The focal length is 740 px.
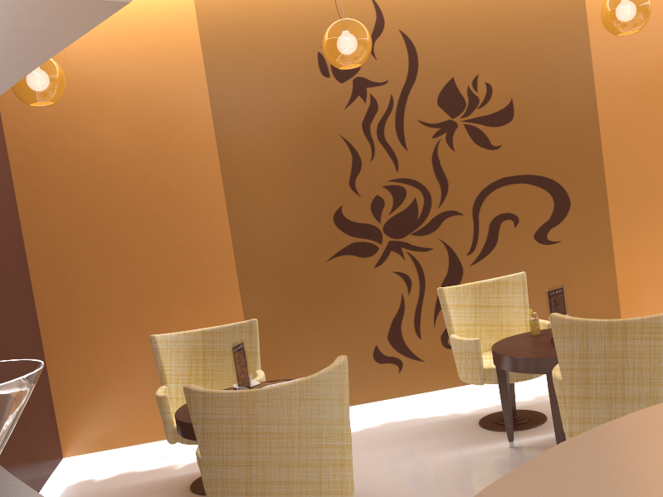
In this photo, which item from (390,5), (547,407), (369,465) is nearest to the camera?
(369,465)

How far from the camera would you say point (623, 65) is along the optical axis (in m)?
6.08

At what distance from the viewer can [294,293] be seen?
5767 millimetres

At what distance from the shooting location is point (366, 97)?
5801 millimetres

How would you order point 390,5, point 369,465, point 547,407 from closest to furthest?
point 369,465 < point 547,407 < point 390,5

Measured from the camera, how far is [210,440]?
10.1ft

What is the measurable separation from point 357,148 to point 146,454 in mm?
2908

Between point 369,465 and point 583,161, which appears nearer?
point 369,465

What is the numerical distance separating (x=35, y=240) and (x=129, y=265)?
0.71 metres

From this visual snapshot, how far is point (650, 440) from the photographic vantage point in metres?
1.49

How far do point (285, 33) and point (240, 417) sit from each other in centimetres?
357

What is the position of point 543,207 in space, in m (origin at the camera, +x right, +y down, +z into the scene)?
(1.73, -0.34, 6.02)

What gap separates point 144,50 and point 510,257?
328cm

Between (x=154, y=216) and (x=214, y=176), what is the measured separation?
545 millimetres

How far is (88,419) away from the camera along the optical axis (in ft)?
18.3

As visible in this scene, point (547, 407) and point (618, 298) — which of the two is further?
point (618, 298)

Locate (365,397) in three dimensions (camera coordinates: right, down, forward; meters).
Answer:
(0.27, 1.20, 5.87)

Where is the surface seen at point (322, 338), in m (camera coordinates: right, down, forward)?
(-0.07, 0.71, 5.81)

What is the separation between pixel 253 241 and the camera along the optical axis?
18.7 feet

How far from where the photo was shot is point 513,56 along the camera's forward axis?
19.5ft

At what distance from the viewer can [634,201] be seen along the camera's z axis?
6.13m

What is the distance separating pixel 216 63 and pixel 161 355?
2.26 meters
